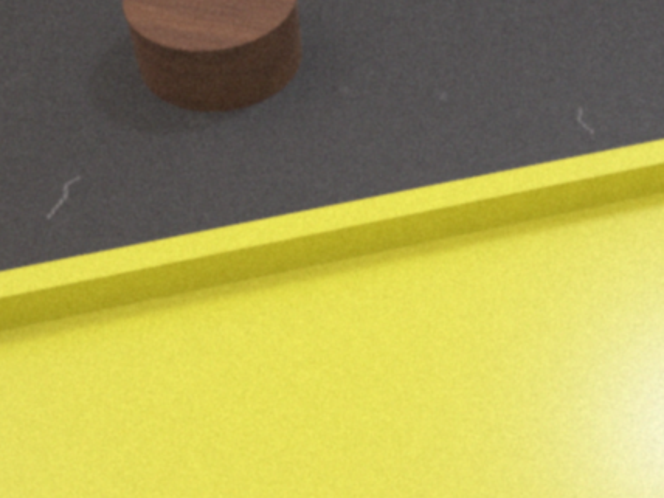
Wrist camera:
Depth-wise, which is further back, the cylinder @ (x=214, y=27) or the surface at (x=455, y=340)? the cylinder @ (x=214, y=27)
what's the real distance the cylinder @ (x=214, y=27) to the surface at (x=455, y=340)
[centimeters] 11 centimeters
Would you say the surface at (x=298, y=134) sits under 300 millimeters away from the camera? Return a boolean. true
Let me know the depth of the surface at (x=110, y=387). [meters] 0.21 meters
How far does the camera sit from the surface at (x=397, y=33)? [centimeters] 28 centimeters
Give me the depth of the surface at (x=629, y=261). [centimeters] 22 centimeters
